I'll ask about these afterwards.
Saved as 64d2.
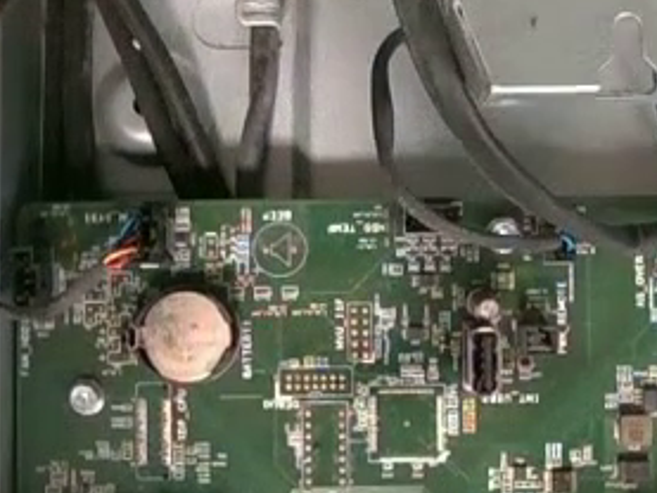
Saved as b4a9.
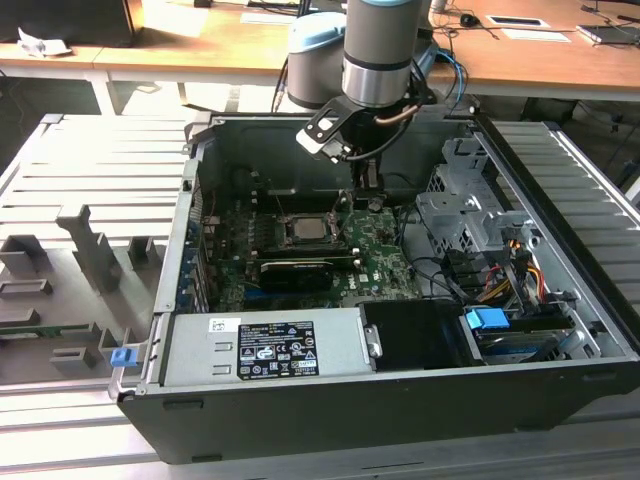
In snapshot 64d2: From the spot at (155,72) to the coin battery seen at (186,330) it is 6 centimetres.
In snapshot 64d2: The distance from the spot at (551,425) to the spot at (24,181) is 13 centimetres.
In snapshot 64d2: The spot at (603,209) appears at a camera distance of 21 centimetres.
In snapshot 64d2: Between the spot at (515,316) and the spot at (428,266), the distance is 2 centimetres.
